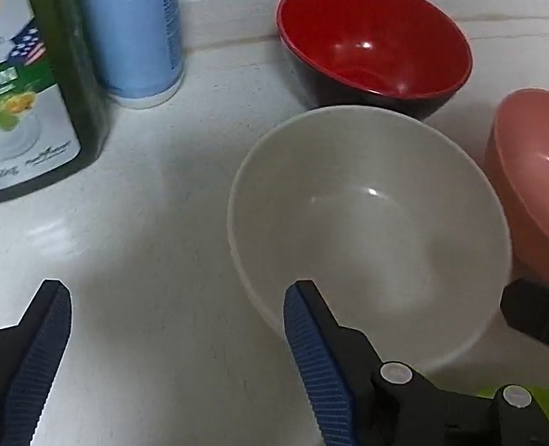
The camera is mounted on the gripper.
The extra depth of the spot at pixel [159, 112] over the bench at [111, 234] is 0.042 m.
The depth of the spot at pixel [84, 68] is 0.176 m.
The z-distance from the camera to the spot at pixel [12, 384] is 0.069 m.
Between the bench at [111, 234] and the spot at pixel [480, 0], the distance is 0.345 m.
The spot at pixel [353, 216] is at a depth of 0.204 m.
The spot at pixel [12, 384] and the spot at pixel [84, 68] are 0.153 m apart.
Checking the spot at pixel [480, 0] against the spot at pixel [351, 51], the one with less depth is the spot at pixel [351, 51].
